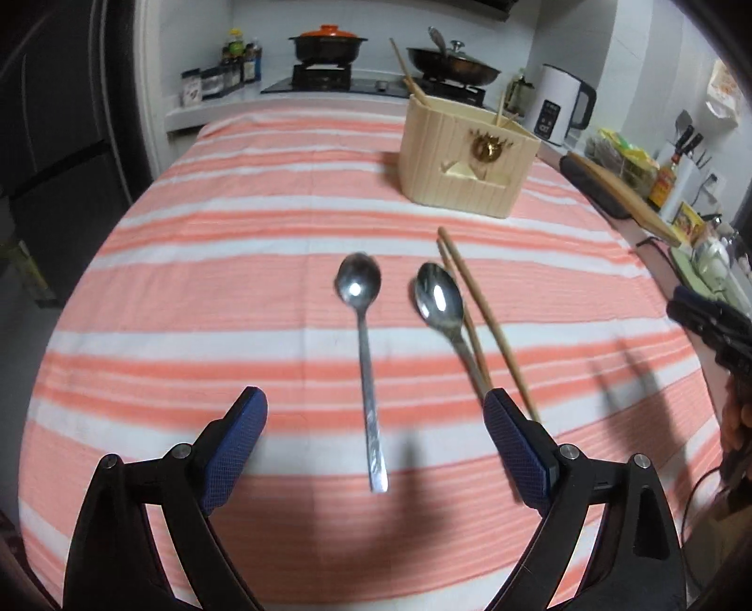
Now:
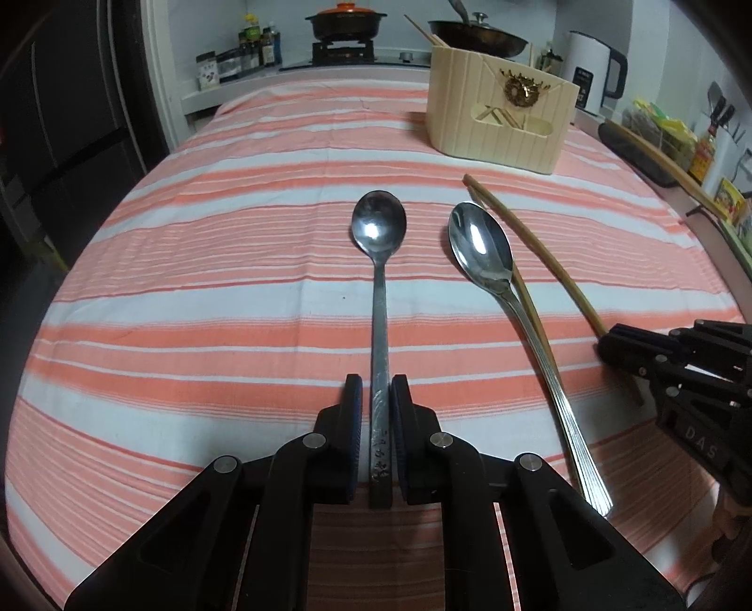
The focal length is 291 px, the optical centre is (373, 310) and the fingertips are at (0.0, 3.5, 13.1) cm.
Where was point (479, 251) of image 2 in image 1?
[437, 304]
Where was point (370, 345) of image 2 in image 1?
[359, 381]
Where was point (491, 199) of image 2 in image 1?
[451, 250]
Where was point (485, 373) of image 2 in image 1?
[439, 398]
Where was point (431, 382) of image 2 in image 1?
[402, 405]
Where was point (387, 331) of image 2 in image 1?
[371, 370]
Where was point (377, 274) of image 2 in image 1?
[360, 324]
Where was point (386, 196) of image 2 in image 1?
[364, 258]
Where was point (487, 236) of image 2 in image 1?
[444, 291]
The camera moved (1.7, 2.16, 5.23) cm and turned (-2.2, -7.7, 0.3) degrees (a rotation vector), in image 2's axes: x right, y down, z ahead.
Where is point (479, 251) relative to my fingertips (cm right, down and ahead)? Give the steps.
Same point in image 1: (437, 304)
Lens distortion: too large to triangulate
Estimated depth ~ 16.2 cm
Right of the camera ~ 6.3 cm
Down from the camera ~ -3.5 cm
From the fingertips = (right, down, depth) - fingertips = (6.3, -3.5, 16.2) - (0.0, 3.5, 13.1) = (6.3, -7.0, 3.1) cm
Is that point where the fingertips would close? no
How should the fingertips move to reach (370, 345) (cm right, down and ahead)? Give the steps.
Same point in image 1: (359, 381)
Lens distortion: small
Corrected for the turn = (359, 381) rotated by (2.2, 7.7, -0.3) degrees = (398, 369)
Shift in x = 398 - 370 = 28 px
Pixels from centre = 398 - 373 = 25 px
Depth = (focal length * move right - pixels from centre * move ahead) / shift = (291 * 1.7 - 25 * 5.23) / 28 = (494.7 - 130.75) / 28 = 363.95 / 28 = 13.0 cm
Right of the camera = (x - centre x) * depth / focal length = (370 - 373) * 13.0 / 291 = -0.1 cm
Down from the camera = (y - centre y) * depth / focal length = (345 - 310) * 13.0 / 291 = 1.6 cm
From the fingertips = (right, down, depth) - fingertips = (-0.1, 1.6, 13.0) - (0.0, 3.5, 13.1) = (-0.1, -1.9, -0.1) cm
Is that point where the fingertips would close? no
